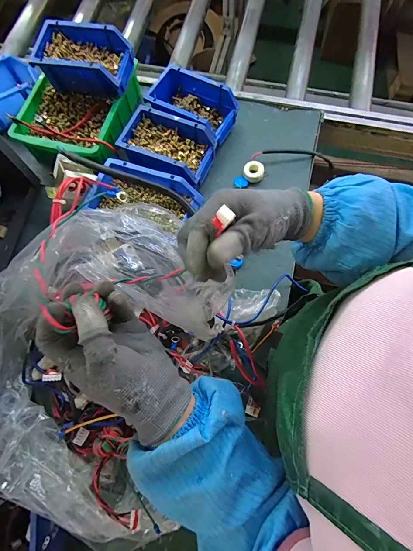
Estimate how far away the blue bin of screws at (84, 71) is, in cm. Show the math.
Opposite edges: (29, 59), (134, 58)
Real size ≈ 19.8 cm
Size in the image = √((134 − 29)² + (59 − 58)²) = 105 px
Focal length ≈ 310 px
Depth = focal length × real size ÷ size in the image = 310 × 19.8 ÷ 105 = 58.5 cm
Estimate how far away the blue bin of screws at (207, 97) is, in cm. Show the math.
Opposite edges: (158, 79), (234, 123)
Real size ≈ 17.9 cm
Size in the image = √((234 − 158)² + (123 − 79)²) = 88 px
Depth = focal length × real size ÷ size in the image = 310 × 17.9 ÷ 88 = 63.1 cm
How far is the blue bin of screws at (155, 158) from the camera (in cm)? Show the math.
Opposite edges: (124, 127), (212, 161)
Real size ≈ 18.1 cm
Size in the image = √((212 − 124)² + (161 − 127)²) = 94 px
Depth = focal length × real size ÷ size in the image = 310 × 18.1 ÷ 94 = 59.7 cm
